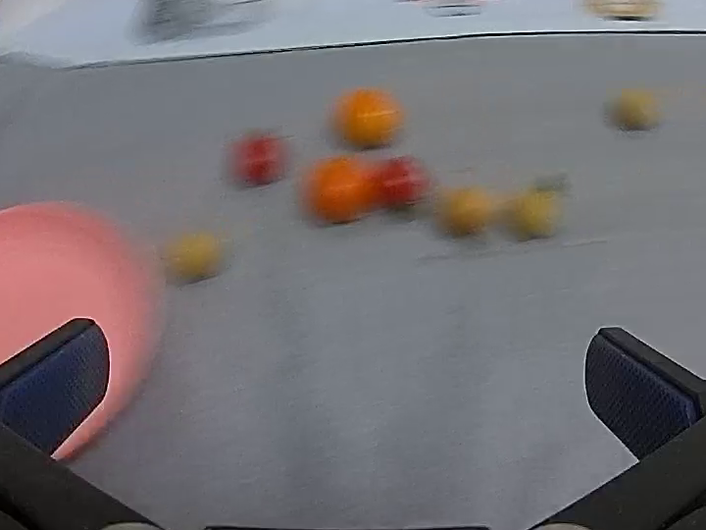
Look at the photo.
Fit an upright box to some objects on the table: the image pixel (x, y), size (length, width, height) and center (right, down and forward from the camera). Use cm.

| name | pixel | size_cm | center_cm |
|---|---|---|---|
| yellow-green fruit | [469, 210] | [3.3, 2.1, 1.6] | [6.4, -2.9, 41.9] |
| orange fruit | [336, 188] | [4.0, 3.2, 2.2] | [-0.6, -4.3, 43.9] |
| red apple | [401, 182] | [2.9, 2.5, 1.8] | [3.0, -4.6, 43.8] |

